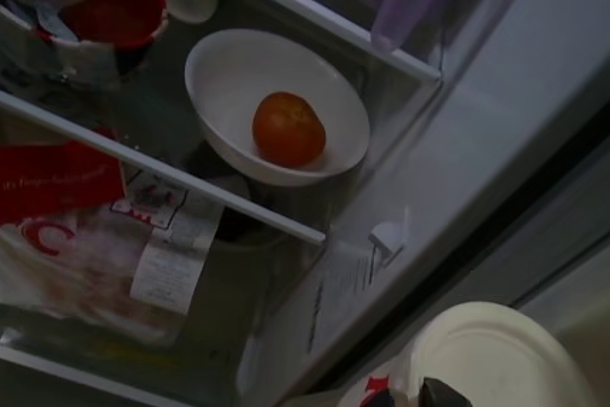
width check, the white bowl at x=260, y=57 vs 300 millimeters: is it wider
no
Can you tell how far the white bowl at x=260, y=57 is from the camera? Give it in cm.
It's about 52.0 centimeters away.
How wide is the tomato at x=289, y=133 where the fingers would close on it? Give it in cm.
5.7 centimeters wide.
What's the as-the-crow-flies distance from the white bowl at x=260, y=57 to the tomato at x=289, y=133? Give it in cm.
About 8.9 centimeters.
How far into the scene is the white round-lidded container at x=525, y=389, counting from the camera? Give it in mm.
Roughly 146 millimeters from the viewpoint.
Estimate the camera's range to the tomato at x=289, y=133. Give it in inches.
I'd estimate 19.2 inches.
